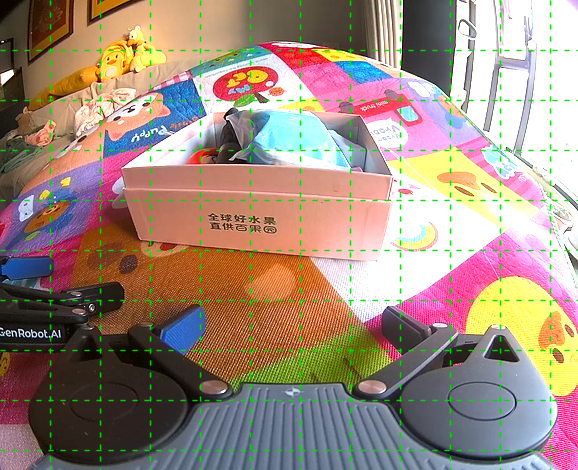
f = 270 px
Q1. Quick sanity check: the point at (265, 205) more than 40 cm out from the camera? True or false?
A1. False.

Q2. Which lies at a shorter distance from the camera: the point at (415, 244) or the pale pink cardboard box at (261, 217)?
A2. The pale pink cardboard box at (261, 217).

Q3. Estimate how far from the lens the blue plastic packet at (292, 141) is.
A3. 17.5 cm.

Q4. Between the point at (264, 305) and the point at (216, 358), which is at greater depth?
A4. The point at (264, 305).

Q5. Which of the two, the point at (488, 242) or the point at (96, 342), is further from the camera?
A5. The point at (488, 242).

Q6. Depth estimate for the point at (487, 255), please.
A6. 18.9 cm.

